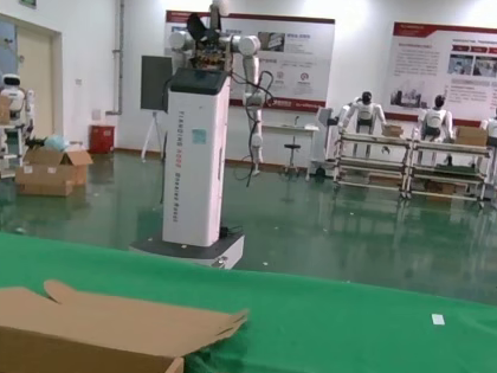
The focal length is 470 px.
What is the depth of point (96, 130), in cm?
694.9
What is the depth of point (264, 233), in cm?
393.9
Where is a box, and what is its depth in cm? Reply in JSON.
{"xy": [51, 173], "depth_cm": 485.2}
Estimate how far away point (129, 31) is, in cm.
686.2
